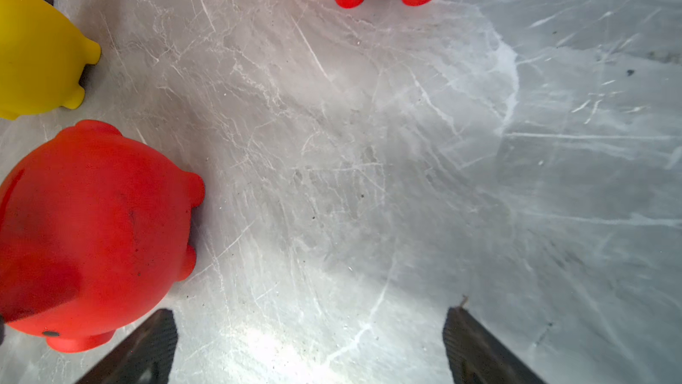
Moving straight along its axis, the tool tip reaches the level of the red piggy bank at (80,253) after 4.5 cm.
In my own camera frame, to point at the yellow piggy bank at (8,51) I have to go up.
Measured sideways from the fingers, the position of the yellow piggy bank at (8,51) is 27.0 cm left.
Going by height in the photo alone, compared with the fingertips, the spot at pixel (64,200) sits higher.
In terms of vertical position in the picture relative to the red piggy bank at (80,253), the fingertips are further down.
